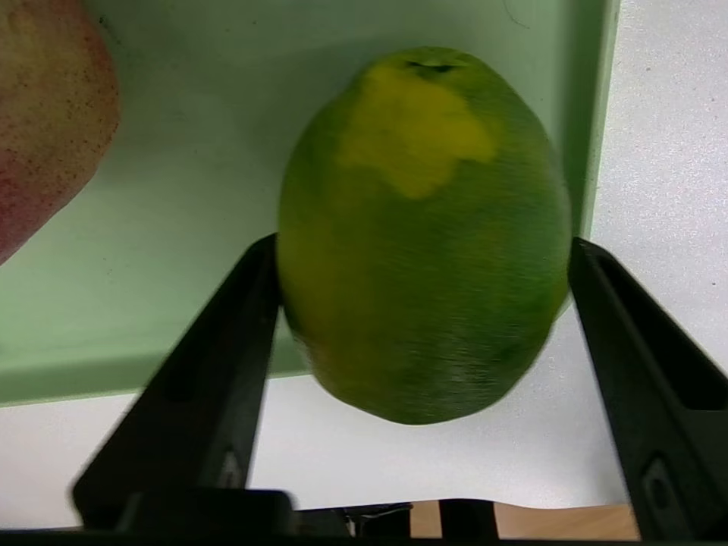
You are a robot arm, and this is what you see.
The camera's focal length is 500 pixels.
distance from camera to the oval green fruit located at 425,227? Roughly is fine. about 9 centimeters
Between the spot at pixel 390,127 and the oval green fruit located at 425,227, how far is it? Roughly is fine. about 2 centimeters
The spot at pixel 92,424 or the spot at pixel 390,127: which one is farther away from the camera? the spot at pixel 92,424
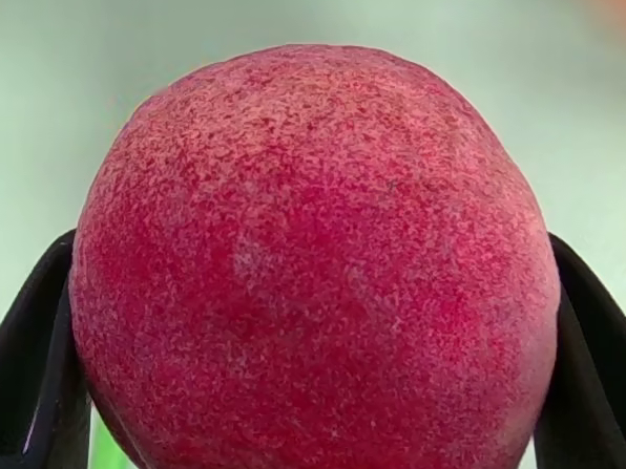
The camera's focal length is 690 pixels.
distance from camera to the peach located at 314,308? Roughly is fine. about 8 centimeters
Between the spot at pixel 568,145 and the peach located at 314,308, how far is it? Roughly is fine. about 23 centimeters
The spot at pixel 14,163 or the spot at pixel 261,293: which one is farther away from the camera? the spot at pixel 14,163
